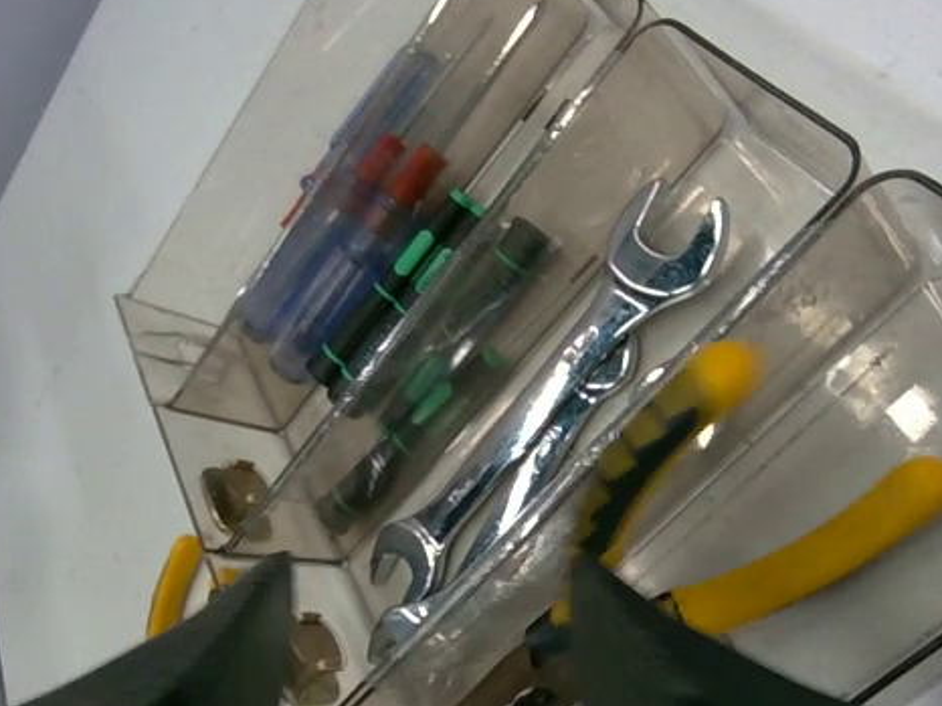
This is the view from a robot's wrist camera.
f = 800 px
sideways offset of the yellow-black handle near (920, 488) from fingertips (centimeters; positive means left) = -12
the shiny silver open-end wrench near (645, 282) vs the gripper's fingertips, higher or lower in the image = higher
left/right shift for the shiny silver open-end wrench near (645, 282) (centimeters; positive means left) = -7
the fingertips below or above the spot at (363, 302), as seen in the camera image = below
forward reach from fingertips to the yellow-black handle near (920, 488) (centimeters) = 4
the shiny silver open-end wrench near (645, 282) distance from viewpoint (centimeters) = 25
